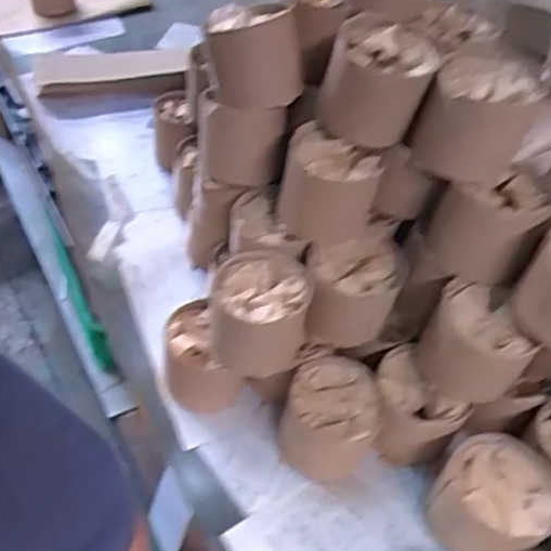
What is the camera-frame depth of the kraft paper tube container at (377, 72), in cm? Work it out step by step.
Edges: (401, 24), (343, 139)
Real size parallel to the image plane ≈ 12.5 cm
Size in pixels = √((401 − 343)² + (139 − 24)²) = 129 px
Focal length ≈ 620 px
Depth = focal length × real size ÷ size in pixels = 620 × 12.5 ÷ 129 = 60.1 cm
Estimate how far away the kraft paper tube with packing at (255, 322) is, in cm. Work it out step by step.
Edges: (260, 250), (260, 378)
Real size parallel to the image plane ≈ 12.7 cm
Size in pixels = 378 − 250 = 128 px
Depth = focal length × real size ÷ size in pixels = 620 × 12.7 ÷ 128 = 61.5 cm
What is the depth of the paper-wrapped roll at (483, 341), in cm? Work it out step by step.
Edges: (441, 294), (521, 374)
Real size parallel to the image plane ≈ 10.9 cm
Size in pixels = √((521 − 441)² + (374 − 294)²) = 113 px
Depth = focal length × real size ÷ size in pixels = 620 × 10.9 ÷ 113 = 59.8 cm
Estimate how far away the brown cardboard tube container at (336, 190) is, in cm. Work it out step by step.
Edges: (341, 139), (309, 242)
Real size parallel to the image plane ≈ 10.9 cm
Size in pixels = √((341 − 309)² + (242 − 139)²) = 108 px
Depth = focal length × real size ÷ size in pixels = 620 × 10.9 ÷ 108 = 62.6 cm
